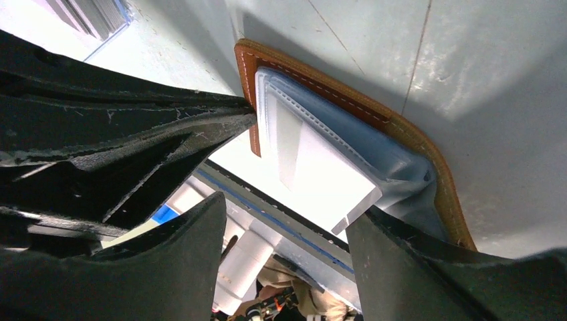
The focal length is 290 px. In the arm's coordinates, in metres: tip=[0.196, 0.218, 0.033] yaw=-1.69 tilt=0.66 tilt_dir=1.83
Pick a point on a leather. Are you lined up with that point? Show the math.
Leather: at (257, 56)
Where the gripper would land if lowered straight down: (293, 183)
Offset right in the image ~ -0.024 m
Offset up in the image ~ 0.067 m
Image right, in the arm's axes = (cos(yaw), sin(yaw)) = (cos(-1.69), sin(-1.69)) = (-0.119, -0.993)
Image up, in the arm's axes = (-sin(yaw), cos(yaw)) = (0.993, -0.119)
Move = offset right * image right + offset up * image up = -0.024 * (-0.119, -0.993) + 0.067 * (0.993, -0.119) = (0.069, 0.016) m
Goal = tip + move = (0.196, 0.218) + (0.069, 0.016) = (0.265, 0.234) m
Length of the move = sqrt(0.069**2 + 0.016**2) = 0.071 m
Lined up (within 0.02 m)? 0.071 >= 0.02, so no
